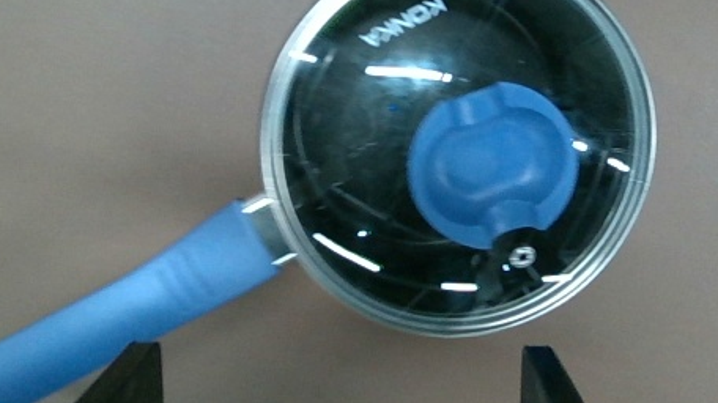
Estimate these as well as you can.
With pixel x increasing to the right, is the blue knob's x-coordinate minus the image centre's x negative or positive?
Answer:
positive
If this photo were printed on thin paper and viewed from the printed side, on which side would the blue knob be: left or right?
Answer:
right
